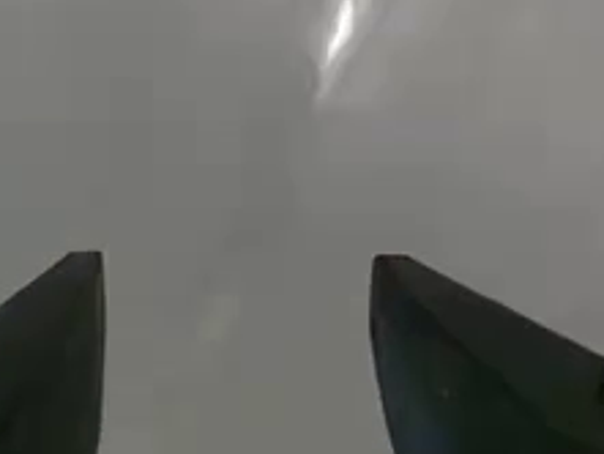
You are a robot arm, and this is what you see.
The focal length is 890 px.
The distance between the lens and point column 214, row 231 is 16.5 centimetres.
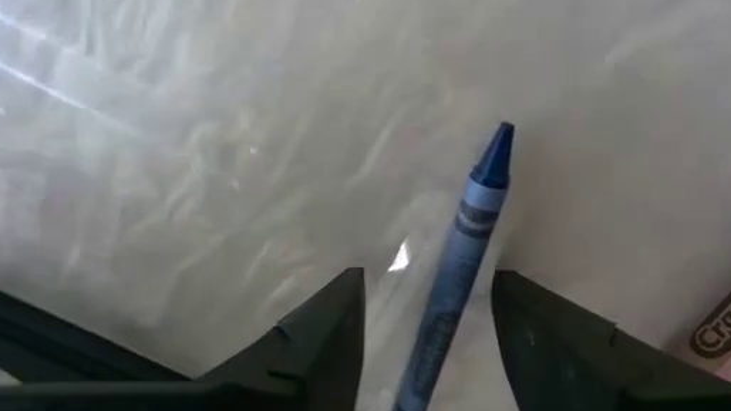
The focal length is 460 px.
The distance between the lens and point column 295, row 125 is 10.2 centimetres.
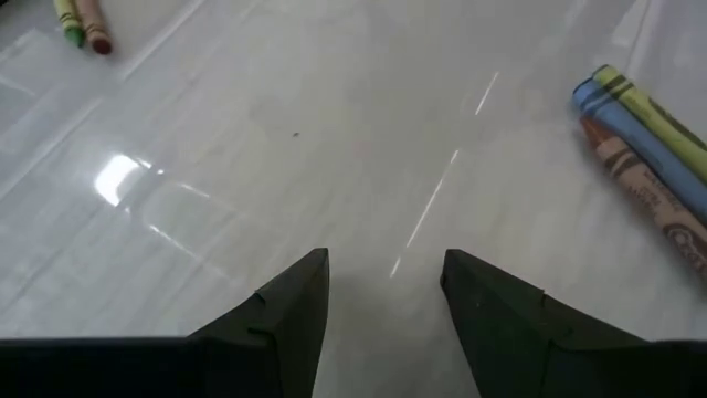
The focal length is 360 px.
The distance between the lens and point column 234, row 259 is 12.0 centimetres.
